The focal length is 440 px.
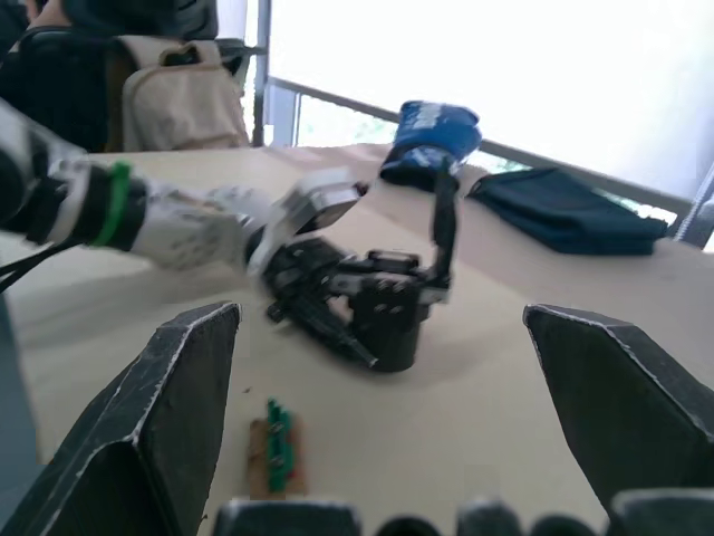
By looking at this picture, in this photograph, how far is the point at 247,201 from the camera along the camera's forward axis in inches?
13.97

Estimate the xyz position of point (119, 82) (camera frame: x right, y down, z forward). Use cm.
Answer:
(-47.2, -35.0, 85.1)

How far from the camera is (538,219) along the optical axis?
585 mm

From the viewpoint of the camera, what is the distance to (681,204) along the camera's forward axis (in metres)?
0.775

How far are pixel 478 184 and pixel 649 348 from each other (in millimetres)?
669

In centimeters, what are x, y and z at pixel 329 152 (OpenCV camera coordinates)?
(-6.1, -20.9, 84.4)

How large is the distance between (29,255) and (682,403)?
0.453 meters

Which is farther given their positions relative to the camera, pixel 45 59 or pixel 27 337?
pixel 45 59

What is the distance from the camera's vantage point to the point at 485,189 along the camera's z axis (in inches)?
27.18

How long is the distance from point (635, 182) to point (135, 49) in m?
0.970

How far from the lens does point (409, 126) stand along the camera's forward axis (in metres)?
0.803

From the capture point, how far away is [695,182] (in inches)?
29.88

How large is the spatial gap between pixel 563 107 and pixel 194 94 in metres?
0.749

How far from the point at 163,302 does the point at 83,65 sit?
0.755 metres

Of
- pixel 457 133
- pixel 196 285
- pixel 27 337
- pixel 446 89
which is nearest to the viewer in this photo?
pixel 27 337

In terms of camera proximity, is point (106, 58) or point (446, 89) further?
point (446, 89)

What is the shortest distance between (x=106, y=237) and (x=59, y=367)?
3.62 inches

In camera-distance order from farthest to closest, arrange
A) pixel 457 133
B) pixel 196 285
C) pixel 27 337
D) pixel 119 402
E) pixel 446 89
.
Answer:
pixel 446 89 → pixel 457 133 → pixel 196 285 → pixel 27 337 → pixel 119 402

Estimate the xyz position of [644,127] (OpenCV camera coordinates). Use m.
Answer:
(0.517, -0.245, 0.805)

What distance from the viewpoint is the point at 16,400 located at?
24.4 centimetres

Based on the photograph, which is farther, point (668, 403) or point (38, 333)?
point (38, 333)

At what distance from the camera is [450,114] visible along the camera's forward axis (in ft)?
2.656

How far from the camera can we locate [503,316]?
0.390m
